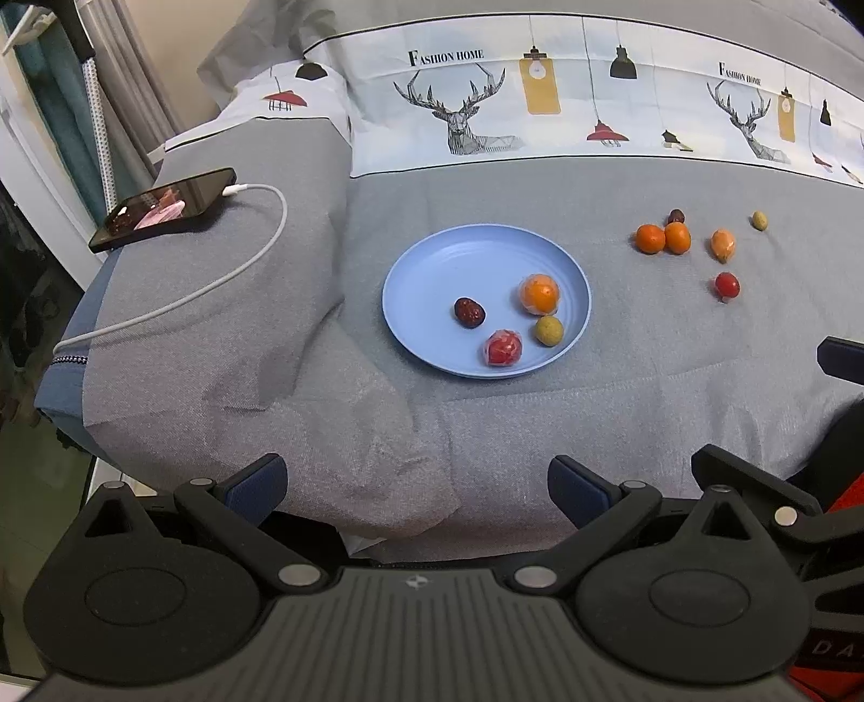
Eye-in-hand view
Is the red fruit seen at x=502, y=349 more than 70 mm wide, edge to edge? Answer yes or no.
no
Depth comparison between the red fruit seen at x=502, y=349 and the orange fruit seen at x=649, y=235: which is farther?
the orange fruit
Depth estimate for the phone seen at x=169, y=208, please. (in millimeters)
roughly 281 mm
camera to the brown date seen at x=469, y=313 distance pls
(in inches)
roughly 14.1 in
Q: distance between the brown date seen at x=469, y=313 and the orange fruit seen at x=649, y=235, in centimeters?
roughly 23.8 cm
